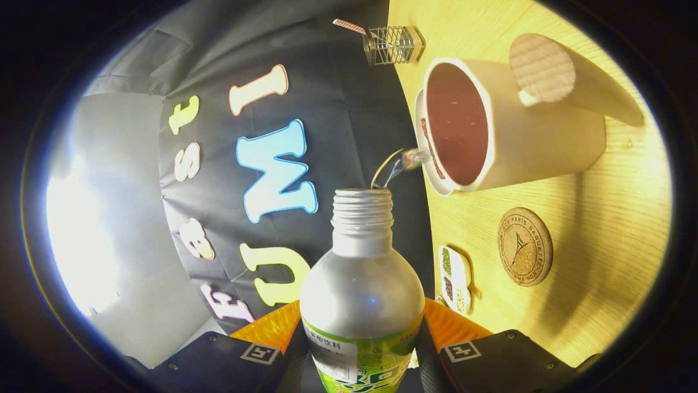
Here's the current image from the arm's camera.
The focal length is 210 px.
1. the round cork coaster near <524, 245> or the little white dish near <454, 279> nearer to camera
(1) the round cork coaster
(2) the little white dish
1
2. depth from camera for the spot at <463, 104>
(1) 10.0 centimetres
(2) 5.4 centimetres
1
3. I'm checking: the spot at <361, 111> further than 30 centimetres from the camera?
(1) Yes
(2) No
1
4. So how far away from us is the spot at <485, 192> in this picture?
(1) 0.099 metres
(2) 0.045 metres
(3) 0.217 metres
3
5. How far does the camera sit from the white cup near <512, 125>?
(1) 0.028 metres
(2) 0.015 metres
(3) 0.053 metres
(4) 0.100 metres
3
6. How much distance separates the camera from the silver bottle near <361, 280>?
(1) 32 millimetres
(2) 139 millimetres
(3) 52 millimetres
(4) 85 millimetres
4
